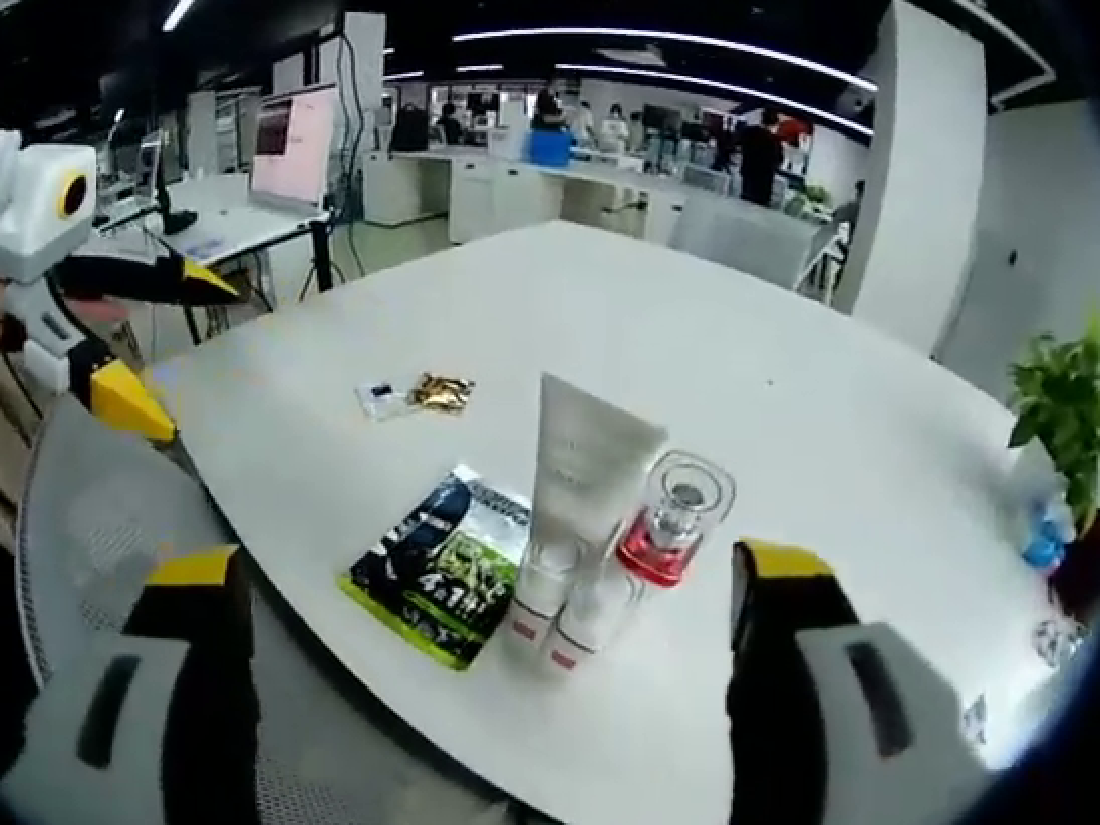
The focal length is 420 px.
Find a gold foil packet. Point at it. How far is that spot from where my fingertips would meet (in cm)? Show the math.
Where the fingertips would meet: pixel (526, 535), depth ≈ 12.8 cm
Gold foil packet: pixel (438, 394), depth ≈ 47.3 cm
Forward = object depth - fingertip depth = 47.3 - 12.8 = 34.5 cm
Right of the fingertips ≈ -7.1 cm
Down from the fingertips ≈ -2.0 cm
Straight-line distance = √(forward² + right² + down²) = √(34.5² + (-7.1)² + (-2.0)²) = 35.3 cm
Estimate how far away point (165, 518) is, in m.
0.285
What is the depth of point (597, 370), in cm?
53.2
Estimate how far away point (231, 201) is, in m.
0.837
